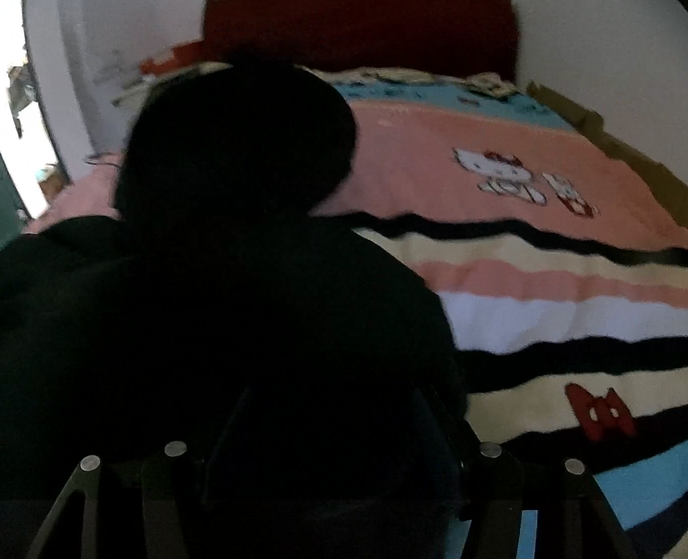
depth of the spot at pixel (468, 79)
I need it in inches.
42.6 in.

How far into the scene is the spot at pixel (568, 396), counting from the camera (inches)?
6.9 in.

What's the distance between the spot at pixel (390, 120) and the spot at pixel (539, 84) (inches)?
35.6 in.

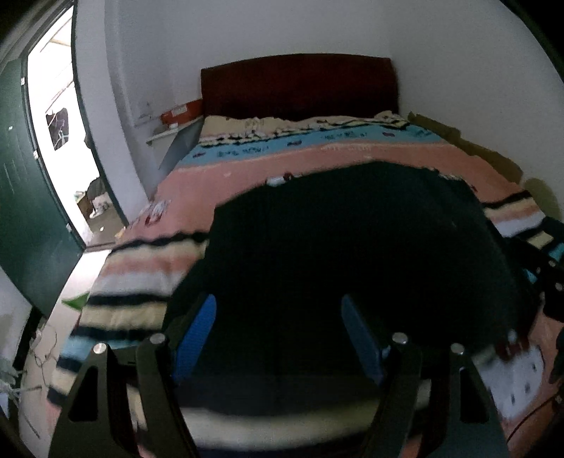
depth of the spot at pixel (448, 174)
I need it in inches.
25.0 in.

How far into the scene is the spot at pixel (354, 201), counting from the camera (inches)?
8.7 in.

What's the distance between the spot at pixel (354, 201) and the spot at pixel (431, 156) (inches)?
35.5 in.

